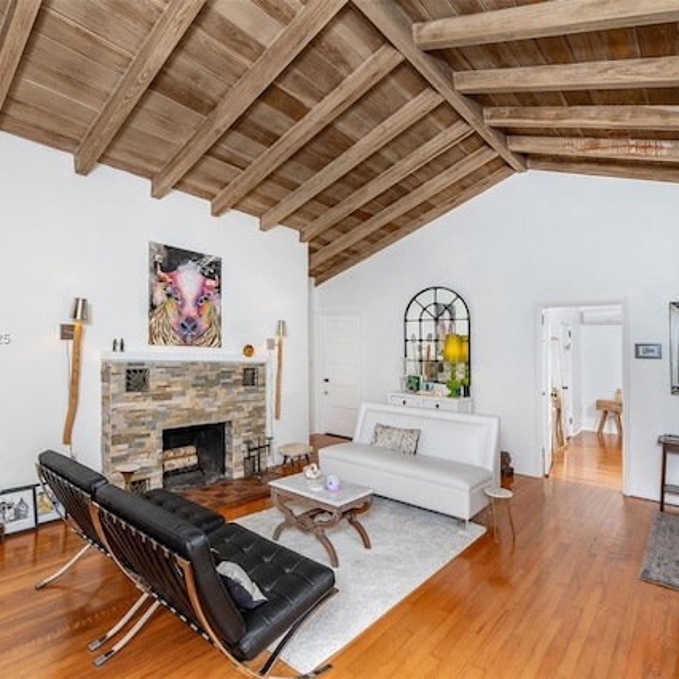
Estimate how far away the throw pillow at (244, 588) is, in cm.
207.4
